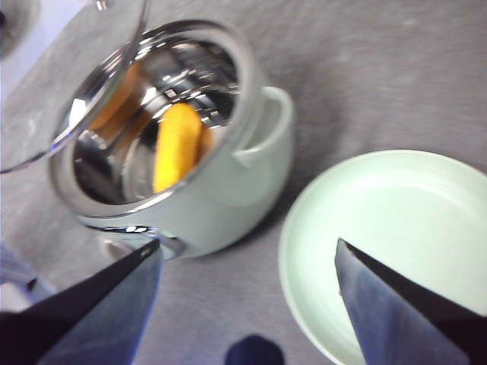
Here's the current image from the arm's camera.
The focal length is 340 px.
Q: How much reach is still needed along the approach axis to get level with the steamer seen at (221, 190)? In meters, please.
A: 0.157
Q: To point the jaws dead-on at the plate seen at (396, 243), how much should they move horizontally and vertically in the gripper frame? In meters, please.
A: right 0.132, down 0.092
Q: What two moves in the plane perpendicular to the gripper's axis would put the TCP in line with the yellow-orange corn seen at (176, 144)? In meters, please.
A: left 0.078, down 0.024
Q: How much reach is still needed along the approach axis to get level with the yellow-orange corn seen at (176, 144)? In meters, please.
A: 0.244
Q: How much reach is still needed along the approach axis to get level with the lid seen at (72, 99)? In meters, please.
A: 0.297
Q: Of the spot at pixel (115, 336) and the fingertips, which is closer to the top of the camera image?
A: The fingertips.
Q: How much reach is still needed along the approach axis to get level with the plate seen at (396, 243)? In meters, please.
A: 0.153
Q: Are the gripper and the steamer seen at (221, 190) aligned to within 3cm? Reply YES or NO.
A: NO.
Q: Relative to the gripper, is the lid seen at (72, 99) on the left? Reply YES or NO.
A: YES.
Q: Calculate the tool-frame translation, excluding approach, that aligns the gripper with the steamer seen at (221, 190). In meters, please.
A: left 0.024, down 0.041
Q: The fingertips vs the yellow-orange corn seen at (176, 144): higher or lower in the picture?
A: Lower.
